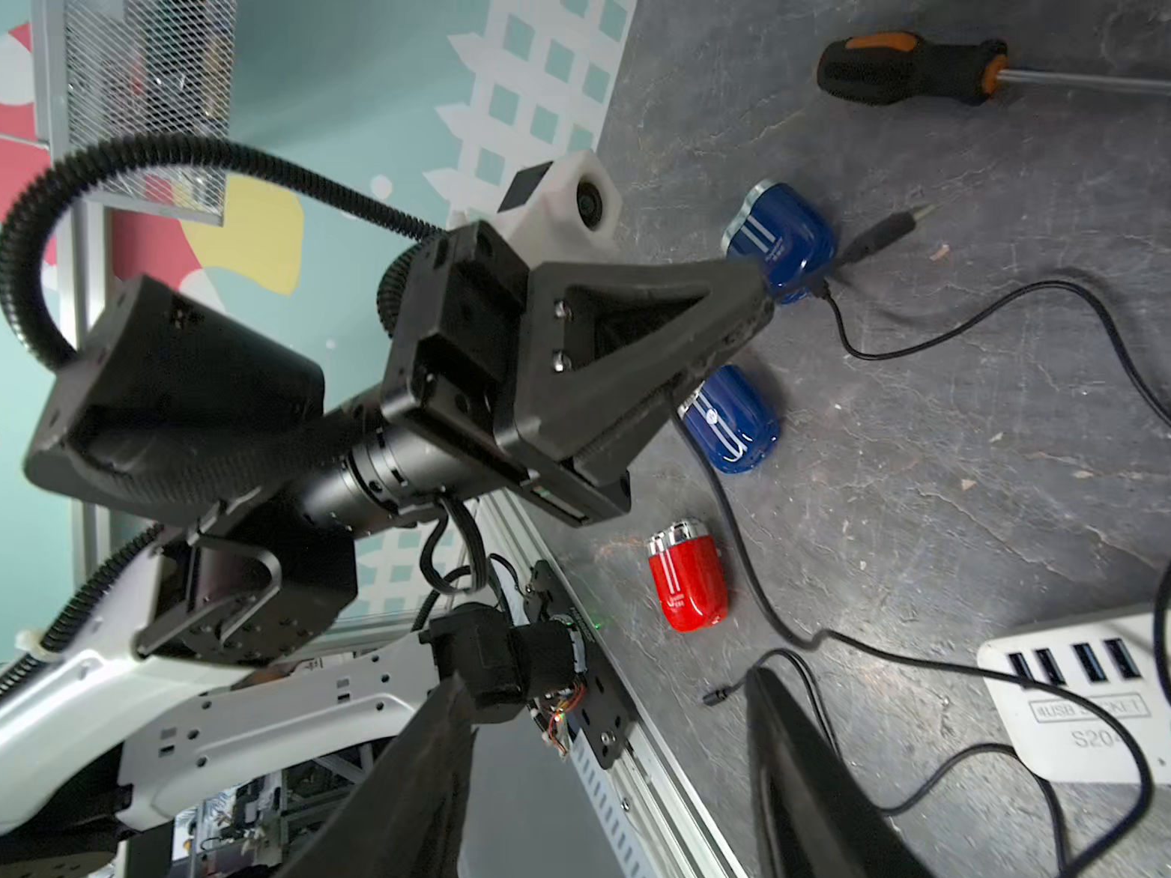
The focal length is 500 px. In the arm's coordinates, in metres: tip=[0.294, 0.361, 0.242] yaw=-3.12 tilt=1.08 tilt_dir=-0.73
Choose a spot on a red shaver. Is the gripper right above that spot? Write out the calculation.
Red shaver: pixel (688, 579)
Going straight down, the gripper lands at: (1013, 615)
Gap right in the image ~ -0.176 m
Gap up in the image ~ 0.004 m
Image right, in the arm's axes = (cos(yaw), sin(yaw)) = (cos(-3.12), sin(-3.12)) = (-1.000, -0.022)
Image up, in the arm's axes = (-sin(yaw), cos(yaw)) = (0.022, -1.000)
Move = gap right * image right + gap up * image up = -0.176 * (-1.000, -0.022) + 0.004 * (0.022, -1.000) = (0.176, 0.000) m
New position = tip + move = (0.294, 0.361) + (0.176, 0.000) = (0.470, 0.361) m
Distance to move = sqrt(0.176**2 + 0.000**2) = 0.176 m
Lined up (within 0.02 m)? 0.176 >= 0.02, so no
